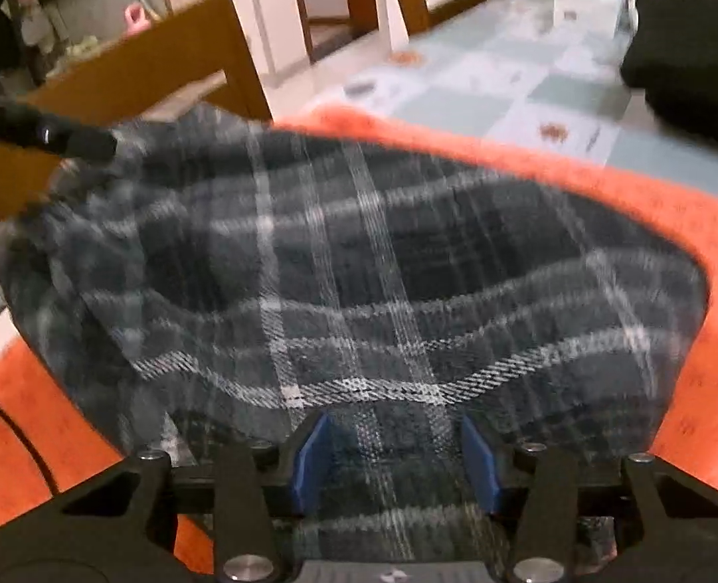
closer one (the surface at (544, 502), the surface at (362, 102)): surface at (544, 502)
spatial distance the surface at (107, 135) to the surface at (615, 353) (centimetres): 25
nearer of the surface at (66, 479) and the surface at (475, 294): surface at (475, 294)
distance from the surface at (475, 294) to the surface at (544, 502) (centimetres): 12
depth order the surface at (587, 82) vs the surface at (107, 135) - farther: surface at (587, 82)
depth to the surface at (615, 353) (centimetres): 15
